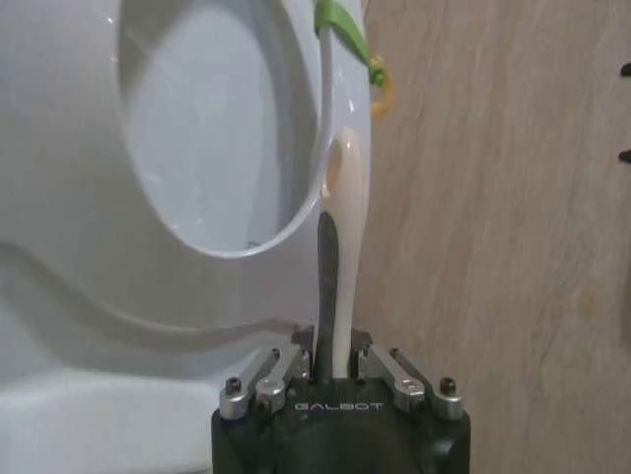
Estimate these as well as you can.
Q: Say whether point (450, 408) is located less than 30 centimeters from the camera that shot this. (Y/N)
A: Y
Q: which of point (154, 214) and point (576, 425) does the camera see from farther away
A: The farther one is point (576, 425).
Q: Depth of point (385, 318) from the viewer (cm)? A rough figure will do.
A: That's 71 centimeters.
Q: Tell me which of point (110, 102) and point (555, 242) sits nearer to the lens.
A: Point (110, 102) is nearer.
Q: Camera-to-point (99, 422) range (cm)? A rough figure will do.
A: It's 26 centimeters away.
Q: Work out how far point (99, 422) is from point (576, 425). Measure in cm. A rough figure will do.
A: They're about 60 centimeters apart.
